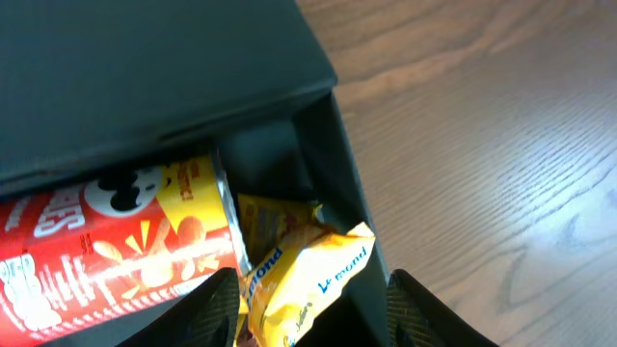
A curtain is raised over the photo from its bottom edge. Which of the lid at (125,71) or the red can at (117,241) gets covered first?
the red can
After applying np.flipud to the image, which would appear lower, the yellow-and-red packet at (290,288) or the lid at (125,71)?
the lid
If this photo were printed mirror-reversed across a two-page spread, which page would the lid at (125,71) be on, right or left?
right
